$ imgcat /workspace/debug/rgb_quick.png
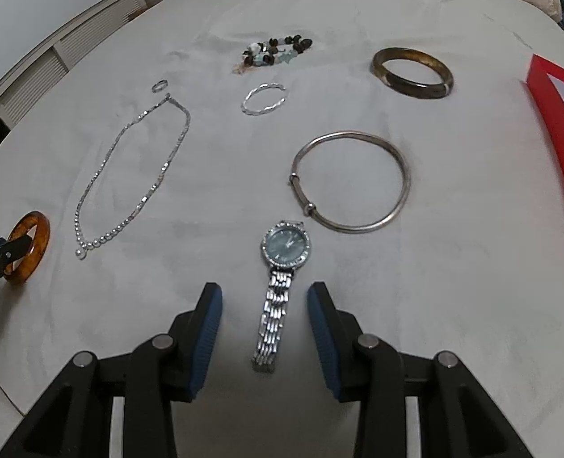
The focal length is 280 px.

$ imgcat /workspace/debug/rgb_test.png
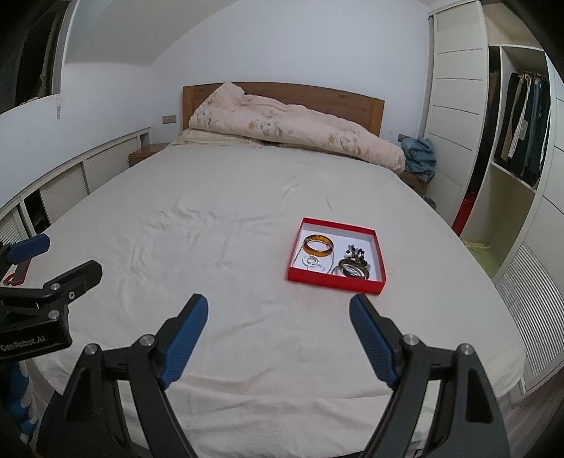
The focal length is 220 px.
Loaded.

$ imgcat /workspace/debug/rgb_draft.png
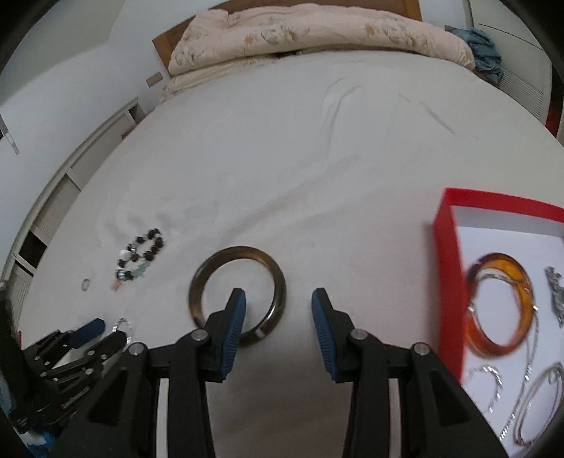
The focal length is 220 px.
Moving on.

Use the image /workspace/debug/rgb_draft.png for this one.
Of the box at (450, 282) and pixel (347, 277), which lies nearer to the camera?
The box at (450, 282), I think.

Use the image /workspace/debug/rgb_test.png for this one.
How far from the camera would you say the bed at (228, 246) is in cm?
I'd estimate 51.0 cm.

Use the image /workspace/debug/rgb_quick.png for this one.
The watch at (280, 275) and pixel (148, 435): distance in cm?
It's about 9.3 cm.

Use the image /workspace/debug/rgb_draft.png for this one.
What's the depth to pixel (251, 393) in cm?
I'd estimate 10.8 cm.

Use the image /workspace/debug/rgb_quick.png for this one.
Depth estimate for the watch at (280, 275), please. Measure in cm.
The depth is 12.8 cm.

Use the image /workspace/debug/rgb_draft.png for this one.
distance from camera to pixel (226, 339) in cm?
The camera is 7.9 cm from pixel (226, 339).

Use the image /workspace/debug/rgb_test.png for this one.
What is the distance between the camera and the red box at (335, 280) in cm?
The camera is 41.0 cm from the red box at (335, 280).

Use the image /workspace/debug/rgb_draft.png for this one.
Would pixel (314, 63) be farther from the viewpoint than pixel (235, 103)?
Yes

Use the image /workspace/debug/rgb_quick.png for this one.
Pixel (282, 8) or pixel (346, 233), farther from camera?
My answer is pixel (282, 8).

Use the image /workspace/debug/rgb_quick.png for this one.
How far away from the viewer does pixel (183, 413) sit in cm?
Estimated at 10.1 cm.

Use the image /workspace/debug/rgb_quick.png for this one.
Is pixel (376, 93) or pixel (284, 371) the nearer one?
Pixel (284, 371) is the nearer one.

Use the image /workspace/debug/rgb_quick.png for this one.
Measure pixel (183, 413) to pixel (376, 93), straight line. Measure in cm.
~24.1 cm

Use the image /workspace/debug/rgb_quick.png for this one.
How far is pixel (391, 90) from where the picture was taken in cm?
18.5 cm.

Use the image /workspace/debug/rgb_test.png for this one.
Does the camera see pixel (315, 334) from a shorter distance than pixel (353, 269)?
Yes

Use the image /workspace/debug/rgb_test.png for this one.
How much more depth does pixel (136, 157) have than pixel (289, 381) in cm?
By about 132.6 cm.

